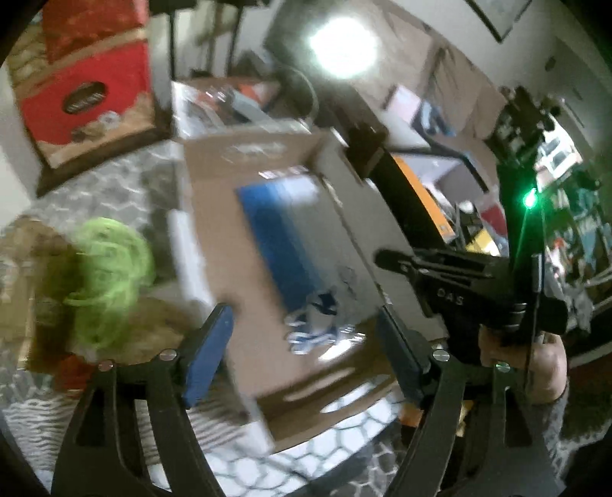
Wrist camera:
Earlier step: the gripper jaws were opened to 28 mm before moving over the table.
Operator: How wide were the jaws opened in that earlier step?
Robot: 28 mm
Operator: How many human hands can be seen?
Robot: One
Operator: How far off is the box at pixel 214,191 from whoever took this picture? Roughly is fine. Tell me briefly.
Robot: The box at pixel 214,191 lies at roughly 231 millimetres from the camera.
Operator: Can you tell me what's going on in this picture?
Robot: A gripper is held over an open cardboard box with a blue and clear package inside, on a table in a cluttered room, while a hand holds another black device on the right.
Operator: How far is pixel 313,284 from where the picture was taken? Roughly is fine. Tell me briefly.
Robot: The distance between the lens and pixel 313,284 is 218 millimetres.
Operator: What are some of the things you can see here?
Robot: Cardboard box, red bag, green stringy bundle, black gripper
